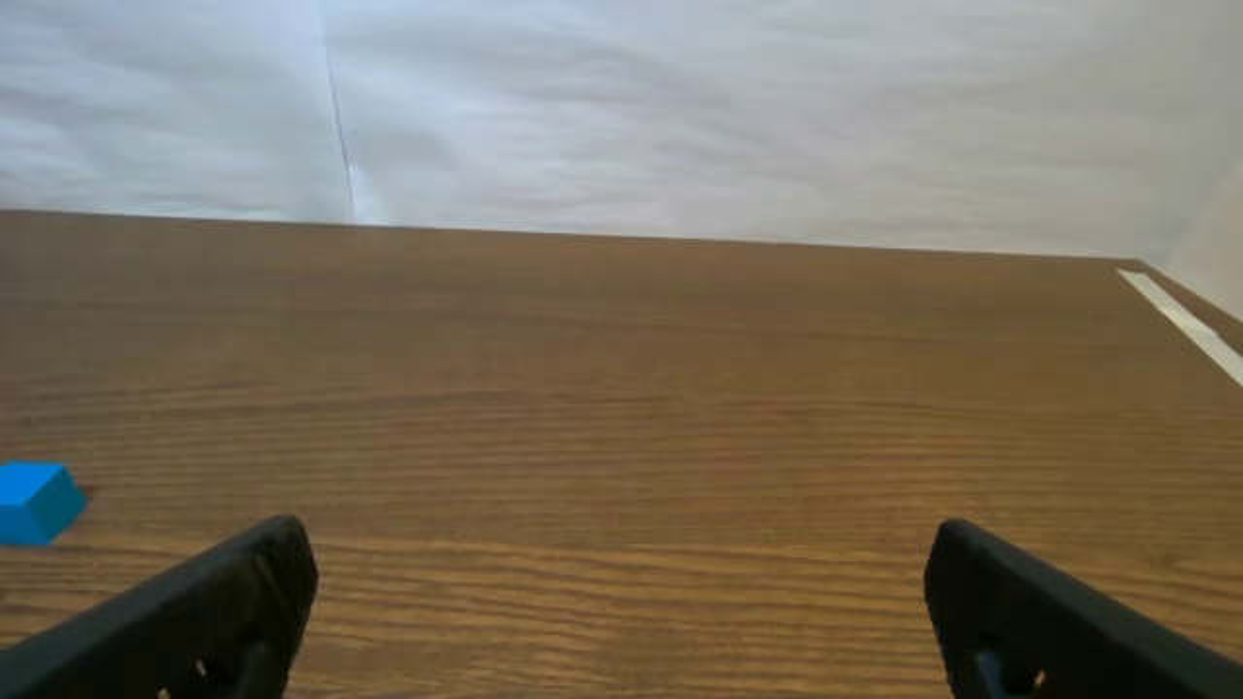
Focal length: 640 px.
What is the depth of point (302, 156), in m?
0.587
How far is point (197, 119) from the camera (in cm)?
56.7
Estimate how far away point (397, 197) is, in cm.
61.0
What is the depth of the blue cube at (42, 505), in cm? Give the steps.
True span ≈ 3.8 cm
Edge pixels: (42, 463), (42, 544)
Apparent span = 544 - 463 = 81 px
Distance = focal length * true span / apparent span = 640 * 3.8 / 81 = 30.0 cm
